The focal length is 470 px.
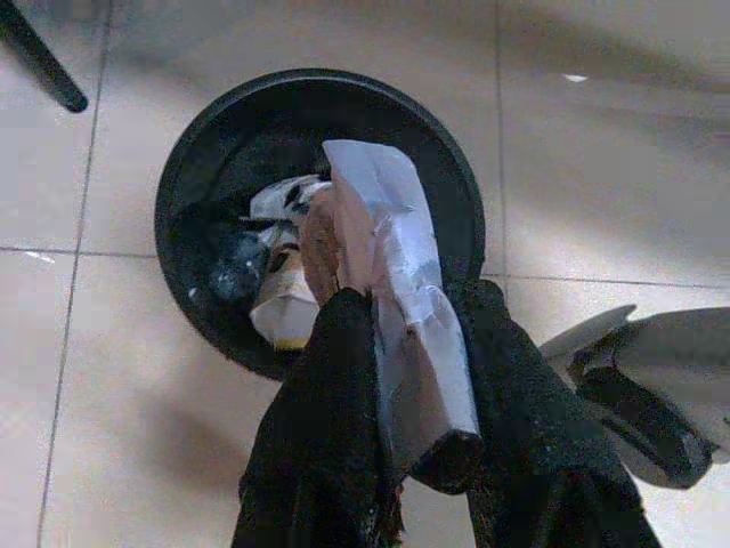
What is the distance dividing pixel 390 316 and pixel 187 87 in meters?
0.616

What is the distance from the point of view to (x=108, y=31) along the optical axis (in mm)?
580

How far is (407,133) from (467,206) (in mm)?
87

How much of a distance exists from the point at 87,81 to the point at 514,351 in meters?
0.668

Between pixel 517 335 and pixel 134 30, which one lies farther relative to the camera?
pixel 134 30

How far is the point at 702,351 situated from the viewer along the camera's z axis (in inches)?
9.28

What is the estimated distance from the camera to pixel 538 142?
27.46 inches

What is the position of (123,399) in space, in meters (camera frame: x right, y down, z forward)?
(-0.284, 0.146, 0.537)

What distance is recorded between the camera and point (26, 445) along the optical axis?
1.681ft

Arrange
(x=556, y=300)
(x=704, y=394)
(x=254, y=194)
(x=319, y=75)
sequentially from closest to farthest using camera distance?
(x=704, y=394), (x=319, y=75), (x=254, y=194), (x=556, y=300)

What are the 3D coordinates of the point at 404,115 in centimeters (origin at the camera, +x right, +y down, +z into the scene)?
(3.3, -13.9, 40.8)

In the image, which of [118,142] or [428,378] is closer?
[428,378]

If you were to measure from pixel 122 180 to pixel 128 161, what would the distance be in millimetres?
25

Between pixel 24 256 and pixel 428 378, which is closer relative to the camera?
pixel 428 378

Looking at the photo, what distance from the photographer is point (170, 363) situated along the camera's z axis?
55.1 cm

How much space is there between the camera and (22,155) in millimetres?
546

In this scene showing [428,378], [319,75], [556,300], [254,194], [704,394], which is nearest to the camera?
[428,378]

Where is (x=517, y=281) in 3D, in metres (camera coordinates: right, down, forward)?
(0.214, 0.011, 0.659)

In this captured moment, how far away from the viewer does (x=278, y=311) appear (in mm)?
440

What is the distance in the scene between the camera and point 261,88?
1.221ft

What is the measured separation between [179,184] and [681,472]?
400mm

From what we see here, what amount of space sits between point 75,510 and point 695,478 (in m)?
0.587

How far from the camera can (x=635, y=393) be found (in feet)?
0.899
